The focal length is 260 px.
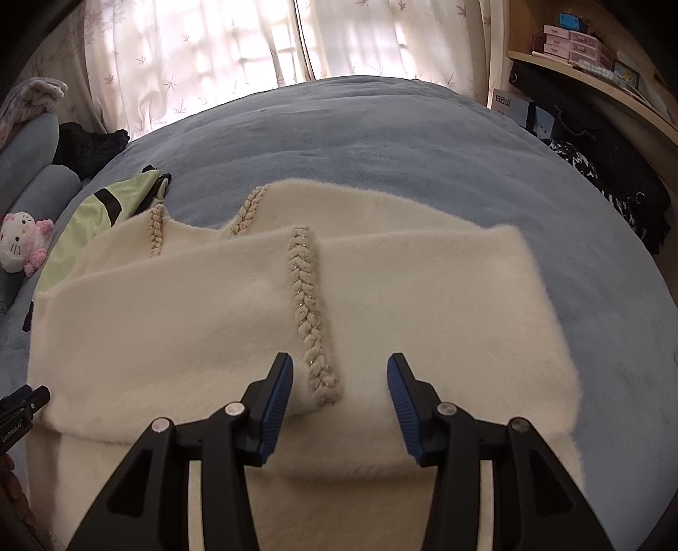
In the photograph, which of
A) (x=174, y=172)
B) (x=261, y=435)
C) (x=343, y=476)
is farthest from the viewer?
(x=174, y=172)

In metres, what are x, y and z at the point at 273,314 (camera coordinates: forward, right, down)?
(0.156, -0.041, 0.014)

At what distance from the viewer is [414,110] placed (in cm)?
44.6

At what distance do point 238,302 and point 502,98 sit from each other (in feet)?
4.137

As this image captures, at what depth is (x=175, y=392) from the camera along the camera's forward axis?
0.125 m

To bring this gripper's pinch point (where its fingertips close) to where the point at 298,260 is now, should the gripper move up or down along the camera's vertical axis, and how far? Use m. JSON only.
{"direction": "up", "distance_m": 0.059}

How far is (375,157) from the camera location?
0.316 meters

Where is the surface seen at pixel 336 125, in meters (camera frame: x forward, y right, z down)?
(0.402, -0.006, -0.302)

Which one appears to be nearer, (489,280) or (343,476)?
(343,476)

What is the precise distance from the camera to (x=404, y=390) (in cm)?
9.0

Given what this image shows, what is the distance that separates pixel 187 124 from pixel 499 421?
1.008m

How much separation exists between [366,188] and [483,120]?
0.447 meters

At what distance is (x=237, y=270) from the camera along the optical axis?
0.586ft

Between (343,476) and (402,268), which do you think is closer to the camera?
(343,476)

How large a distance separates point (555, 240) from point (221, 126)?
67.8 cm

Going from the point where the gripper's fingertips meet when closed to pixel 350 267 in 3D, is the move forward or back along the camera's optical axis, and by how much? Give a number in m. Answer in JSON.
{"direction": "forward", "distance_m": 0.053}

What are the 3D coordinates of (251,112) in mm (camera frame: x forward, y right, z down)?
(524, -228, -459)

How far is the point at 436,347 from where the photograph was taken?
0.142 m

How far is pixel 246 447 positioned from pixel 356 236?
0.567 ft

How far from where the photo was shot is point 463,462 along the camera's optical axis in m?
0.052

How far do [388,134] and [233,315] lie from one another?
0.376m

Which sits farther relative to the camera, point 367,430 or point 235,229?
point 235,229

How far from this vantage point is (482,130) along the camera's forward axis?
1.291 feet

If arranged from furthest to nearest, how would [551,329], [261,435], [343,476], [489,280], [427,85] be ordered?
[427,85]
[489,280]
[551,329]
[343,476]
[261,435]

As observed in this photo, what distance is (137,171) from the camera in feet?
1.411

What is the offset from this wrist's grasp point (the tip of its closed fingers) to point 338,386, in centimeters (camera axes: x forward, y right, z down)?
(0.3, -0.2, 1.3)

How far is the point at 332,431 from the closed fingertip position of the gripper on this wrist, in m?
0.036
